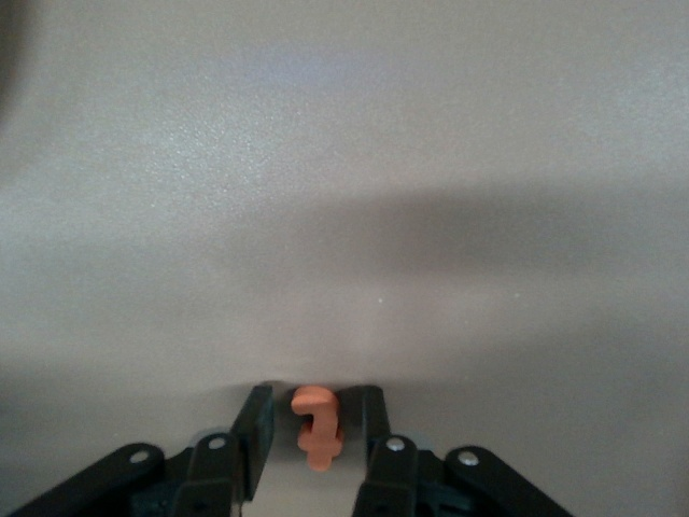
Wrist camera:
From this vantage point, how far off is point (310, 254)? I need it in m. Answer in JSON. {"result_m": 0.152}
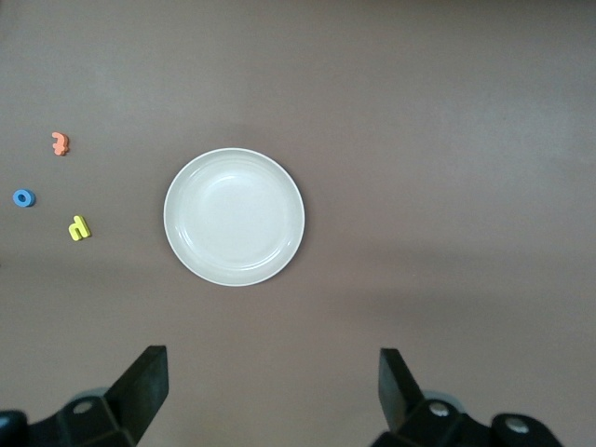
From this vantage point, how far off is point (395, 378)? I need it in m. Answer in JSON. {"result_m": 0.122}
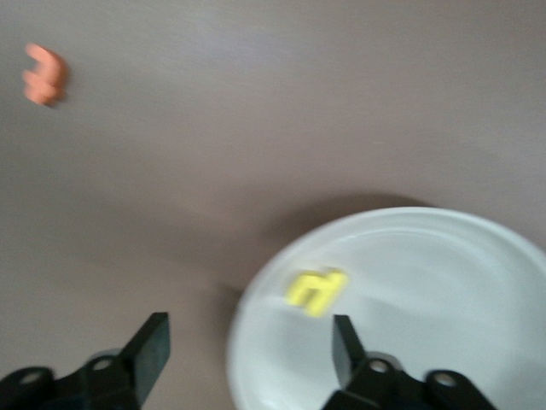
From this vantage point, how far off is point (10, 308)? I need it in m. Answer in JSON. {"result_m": 0.237}
